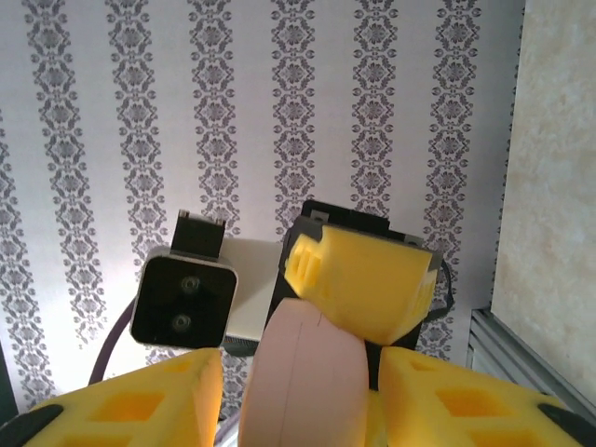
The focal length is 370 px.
Looking through the camera, pixel (103, 198) is about 67 cm away.
Out of pixel (173, 129) and pixel (353, 303), closest to the camera is pixel (353, 303).
Pixel (581, 116) has a depth from the camera of 41 cm.
The segment joining pixel (581, 116) and pixel (103, 198) has a length of 73 cm.
From where the picture was taken, pixel (555, 62) is about 46 cm away.
The distance from pixel (353, 303) to pixel (555, 62) is 53 cm.
Pixel (341, 171) lies at roughly 65 cm from the camera.
The camera sees pixel (309, 123) at a depth of 63 cm.
